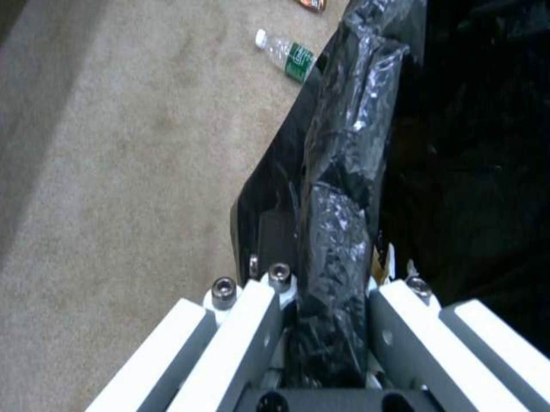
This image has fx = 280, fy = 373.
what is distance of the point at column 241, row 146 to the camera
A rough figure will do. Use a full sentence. From where the picture was taken, the point at column 241, row 146 is about 61 cm away.
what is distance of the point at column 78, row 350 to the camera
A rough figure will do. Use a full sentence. From where the picture was taken, the point at column 78, row 350 is about 43 cm away.
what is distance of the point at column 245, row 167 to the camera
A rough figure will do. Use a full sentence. From where the picture was taken, the point at column 245, row 167 is about 60 cm away.
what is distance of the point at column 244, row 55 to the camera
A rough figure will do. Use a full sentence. From where the picture was taken, the point at column 244, row 55 is about 70 cm away.
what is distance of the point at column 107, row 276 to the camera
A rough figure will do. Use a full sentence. From where the picture was taken, the point at column 107, row 276 is about 47 cm away.
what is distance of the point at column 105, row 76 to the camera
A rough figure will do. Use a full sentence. From where the picture was taken, the point at column 105, row 76 is about 58 cm away.
